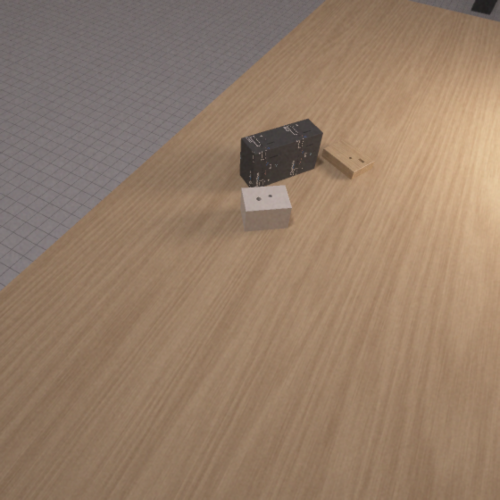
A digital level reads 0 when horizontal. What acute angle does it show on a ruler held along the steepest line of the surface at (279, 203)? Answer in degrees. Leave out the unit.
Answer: 0
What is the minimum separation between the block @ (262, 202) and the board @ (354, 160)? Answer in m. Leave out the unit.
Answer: 0.130
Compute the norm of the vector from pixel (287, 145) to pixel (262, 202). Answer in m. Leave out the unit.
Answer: 0.100
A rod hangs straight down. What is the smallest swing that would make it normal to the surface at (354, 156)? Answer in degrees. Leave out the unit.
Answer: 0
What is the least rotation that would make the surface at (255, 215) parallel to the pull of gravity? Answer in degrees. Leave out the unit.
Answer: 0
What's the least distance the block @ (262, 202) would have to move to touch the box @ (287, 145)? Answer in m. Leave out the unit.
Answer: 0.035
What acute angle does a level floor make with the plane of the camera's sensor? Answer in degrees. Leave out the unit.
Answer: 37
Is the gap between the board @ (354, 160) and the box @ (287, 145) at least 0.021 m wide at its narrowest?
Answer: yes
